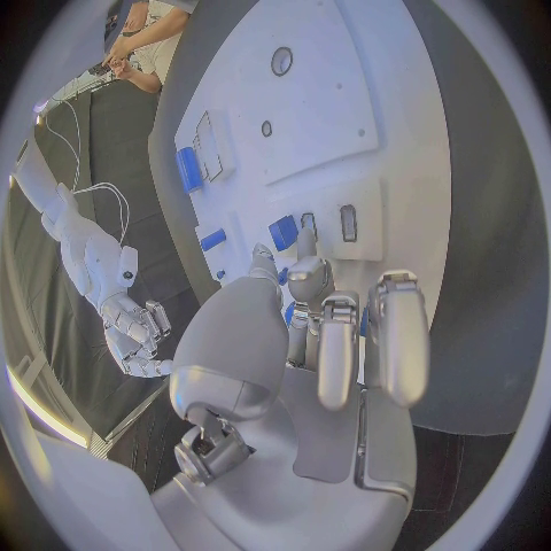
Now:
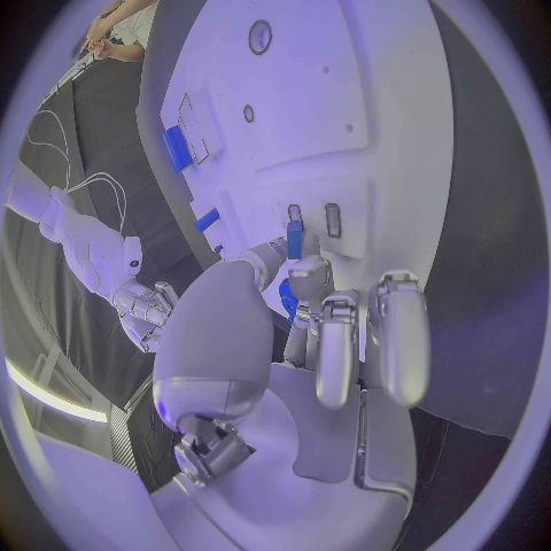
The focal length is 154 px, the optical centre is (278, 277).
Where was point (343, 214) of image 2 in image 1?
[358, 215]
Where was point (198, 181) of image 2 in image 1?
[204, 206]
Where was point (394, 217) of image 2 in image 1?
[406, 212]
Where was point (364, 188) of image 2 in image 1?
[377, 187]
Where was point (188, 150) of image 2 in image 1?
[200, 170]
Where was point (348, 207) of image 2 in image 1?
[363, 206]
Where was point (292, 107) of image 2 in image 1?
[309, 119]
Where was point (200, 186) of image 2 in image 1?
[207, 209]
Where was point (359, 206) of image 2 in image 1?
[373, 204]
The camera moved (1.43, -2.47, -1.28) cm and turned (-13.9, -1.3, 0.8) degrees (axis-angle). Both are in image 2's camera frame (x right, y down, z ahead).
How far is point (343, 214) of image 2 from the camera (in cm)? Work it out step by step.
Match in image 1: (358, 215)
Lens distortion: too large to triangulate
Depth ~ 10.2 cm
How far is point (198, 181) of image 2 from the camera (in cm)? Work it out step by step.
Match in image 1: (204, 206)
Lens distortion: too large to triangulate
Depth ~ 23.6 cm
